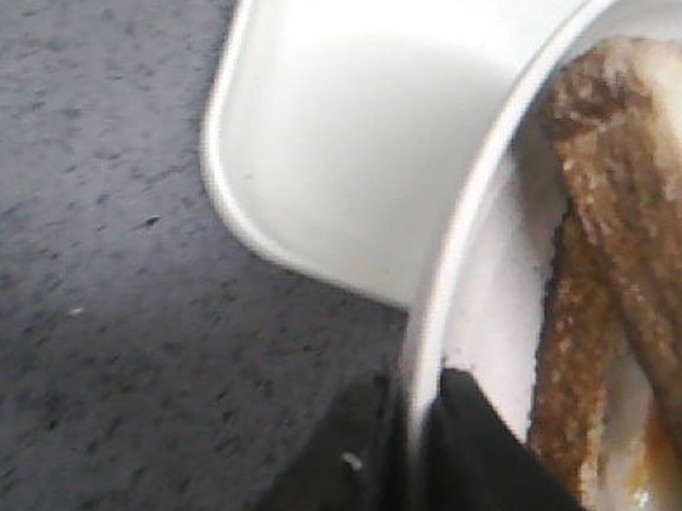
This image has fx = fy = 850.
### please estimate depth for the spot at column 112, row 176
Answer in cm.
The depth of the spot at column 112, row 176 is 22.5 centimetres.

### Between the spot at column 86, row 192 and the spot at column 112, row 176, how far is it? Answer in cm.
The estimated distance from the spot at column 86, row 192 to the spot at column 112, row 176 is 0.8 centimetres.

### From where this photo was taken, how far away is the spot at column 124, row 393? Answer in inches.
From the lens, the spot at column 124, row 393 is about 8.4 inches away.

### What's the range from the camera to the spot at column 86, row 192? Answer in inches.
The spot at column 86, row 192 appears at a camera distance of 8.7 inches.

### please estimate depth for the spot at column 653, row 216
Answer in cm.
The spot at column 653, row 216 has a depth from the camera of 13.4 centimetres.

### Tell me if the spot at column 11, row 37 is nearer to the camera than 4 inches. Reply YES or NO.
NO.

